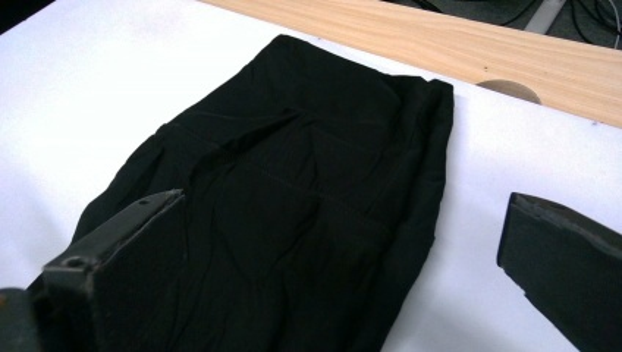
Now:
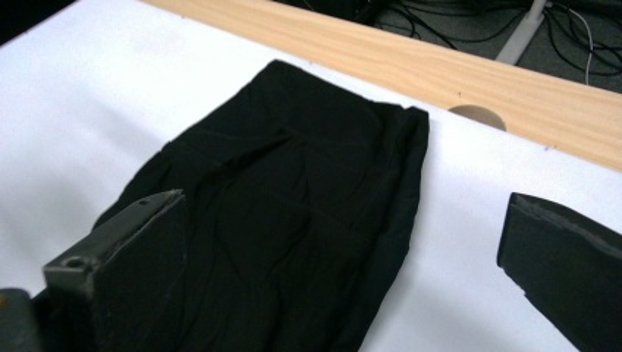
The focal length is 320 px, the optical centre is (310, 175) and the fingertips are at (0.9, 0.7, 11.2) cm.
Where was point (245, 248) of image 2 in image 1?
[246, 240]
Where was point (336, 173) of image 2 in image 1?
[349, 154]
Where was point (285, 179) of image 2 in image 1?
[290, 162]
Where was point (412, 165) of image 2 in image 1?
[436, 143]
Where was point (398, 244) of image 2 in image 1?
[421, 233]
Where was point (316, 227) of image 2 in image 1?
[326, 215]
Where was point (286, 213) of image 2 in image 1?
[292, 199]
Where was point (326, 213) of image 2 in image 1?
[337, 199]
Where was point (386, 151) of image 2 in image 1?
[406, 129]
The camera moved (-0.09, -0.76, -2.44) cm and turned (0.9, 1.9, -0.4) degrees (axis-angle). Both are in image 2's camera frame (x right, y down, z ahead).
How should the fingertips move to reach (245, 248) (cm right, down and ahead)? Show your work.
In image 1: (246, 240)
Lens distortion: small
Corrected for the turn = (246, 240) rotated by (-0.9, -1.9, 0.4) degrees = (234, 245)
Shift in x = 234 - 245 = -11 px
Pixels from centre = 234 - 310 = -76 px
Depth = (focal length * move right - pixels from centre * move ahead) / shift = (320 * (-0.09) - (-76) * (-2.44)) / (-11) = (-28.8 - 185.44) / (-11) = -214.24 / (-11) = 19.5 cm
Right of the camera = (x - centre x) * depth / focal length = (245 - 310) * 19.5 / 320 = -4.0 cm
Down from the camera = (y - centre y) * depth / focal length = (248 - 175) * 19.5 / 320 = 4.4 cm
From the fingertips = (right, down, depth) - fingertips = (-4.0, 4.4, 19.5) - (0.9, 0.7, 11.2) = (-4.9, 3.7, 8.3) cm
Would closing now pinch that exact spot? no
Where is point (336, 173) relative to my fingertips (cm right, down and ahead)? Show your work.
In image 1: (349, 154)
Lens distortion: small
Corrected for the turn = (349, 154) rotated by (-0.9, -1.9, 0.4) degrees = (338, 159)
Shift in y = 159 - 173 = -14 px
Pixels from centre = 159 - 175 = -16 px
Depth = (focal length * move down - pixels from centre * move ahead) / shift = (320 * (-0.76) - (-16) * (-2.44)) / (-14) = (-243.2 - 39.04) / (-14) = -282.24 / (-14) = 20.2 cm
Right of the camera = (x - centre x) * depth / focal length = (336 - 310) * 20.2 / 320 = 1.6 cm
Down from the camera = (y - centre y) * depth / focal length = (173 - 175) * 20.2 / 320 = -0.1 cm
From the fingertips = (right, down, depth) - fingertips = (1.6, -0.1, 20.2) - (0.9, 0.7, 11.2) = (0.7, -0.8, 9.0) cm
Would closing now pinch that exact spot? no
